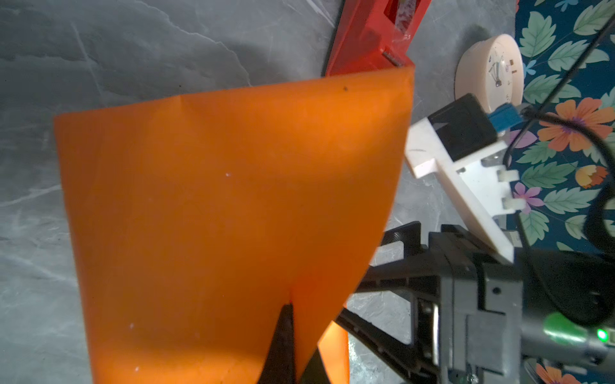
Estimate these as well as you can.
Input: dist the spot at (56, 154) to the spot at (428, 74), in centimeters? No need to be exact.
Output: 40 centimeters
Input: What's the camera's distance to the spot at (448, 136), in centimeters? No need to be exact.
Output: 13 centimeters
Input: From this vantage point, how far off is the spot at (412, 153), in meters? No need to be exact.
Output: 0.14 meters
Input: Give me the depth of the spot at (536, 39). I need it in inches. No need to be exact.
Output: 17 inches
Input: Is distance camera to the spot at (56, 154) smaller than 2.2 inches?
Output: no
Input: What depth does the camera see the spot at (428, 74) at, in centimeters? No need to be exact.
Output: 30 centimeters
